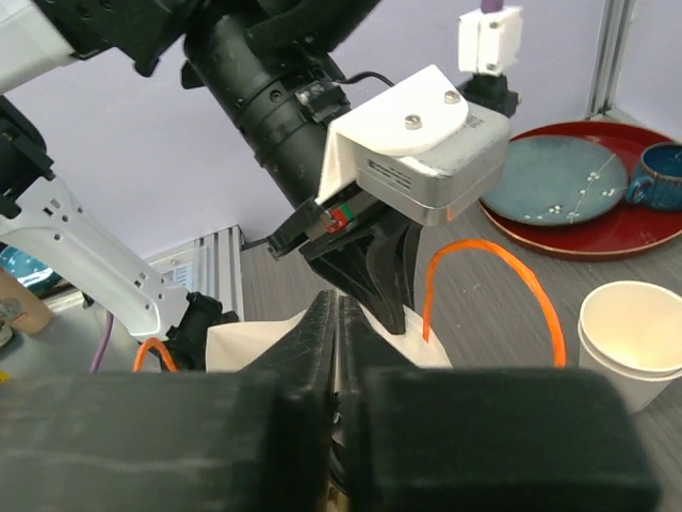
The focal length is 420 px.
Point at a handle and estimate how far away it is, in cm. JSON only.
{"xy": [637, 191], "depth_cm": 54.7}
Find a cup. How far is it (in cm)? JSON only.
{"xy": [631, 319], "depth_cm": 35.2}
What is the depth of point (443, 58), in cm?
66.8
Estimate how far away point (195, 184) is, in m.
0.72
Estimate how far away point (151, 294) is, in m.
0.44
